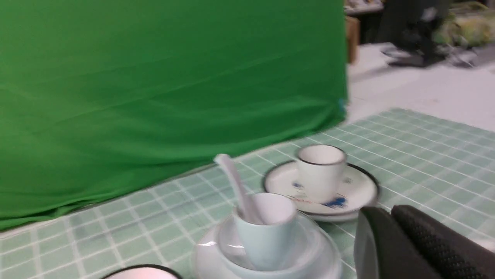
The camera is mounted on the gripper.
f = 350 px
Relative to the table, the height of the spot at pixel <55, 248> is 0 mm.
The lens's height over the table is 325 mm.
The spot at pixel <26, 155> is 107 mm above the table.
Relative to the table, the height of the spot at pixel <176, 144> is 60 mm.
